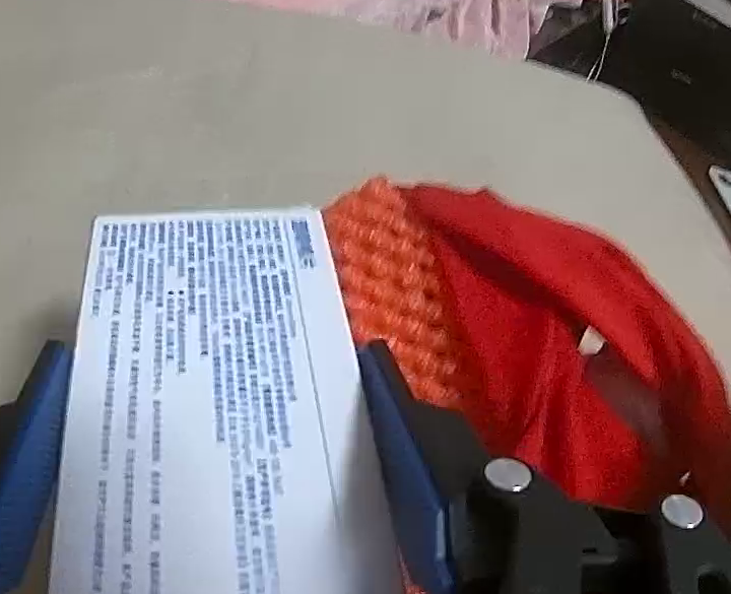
How far off is the point at (460, 312) from whoever took this picture? (Unit: centimeters) Answer: Approximately 16.8 cm
Say which is more distant from the camera: the point at (709, 475) or the point at (459, 553). Answer: The point at (709, 475)
In the actual world, the point at (459, 553) is how far from the point at (709, 475)? (Unit: centimeters) Answer: Approximately 12.2 cm
When you look at this photo, can you tell me which of the two, the point at (272, 584) or the point at (641, 450), is positioned farther away from the camera that took it? Answer: The point at (641, 450)
Which of the two, the point at (723, 196) or the point at (369, 49), is further from the camera? Answer: The point at (723, 196)
Please determine how far apart the point at (369, 49) and the point at (723, 196) are. (Unit: centimeters) Answer: Approximately 148.9 cm
